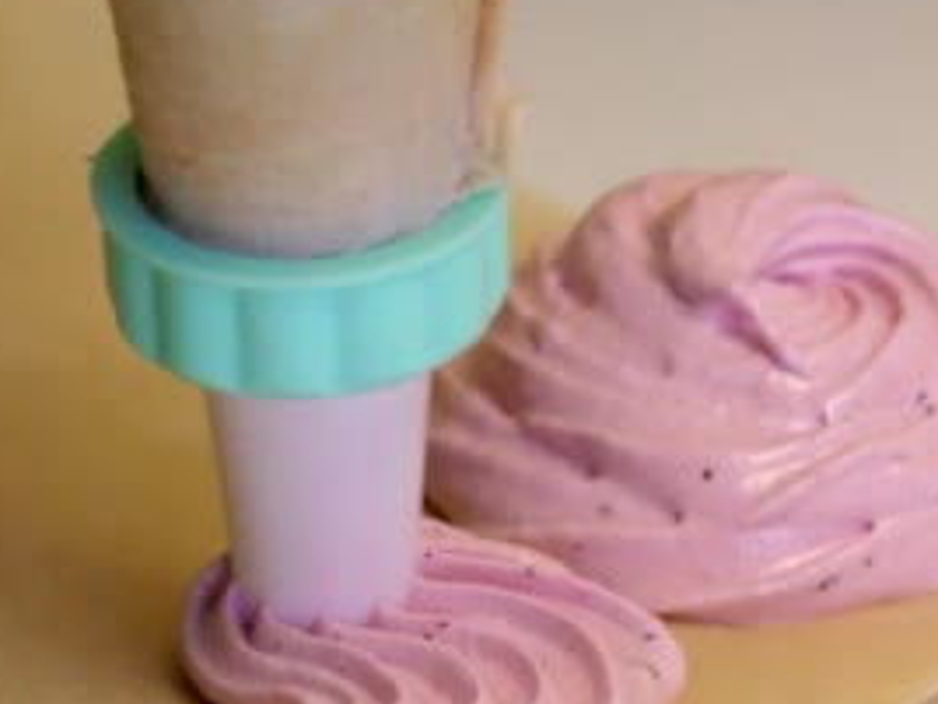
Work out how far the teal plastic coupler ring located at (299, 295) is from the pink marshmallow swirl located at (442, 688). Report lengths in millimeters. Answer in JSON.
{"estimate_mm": 48}

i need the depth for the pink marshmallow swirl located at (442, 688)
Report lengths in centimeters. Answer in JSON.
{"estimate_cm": 41.1}

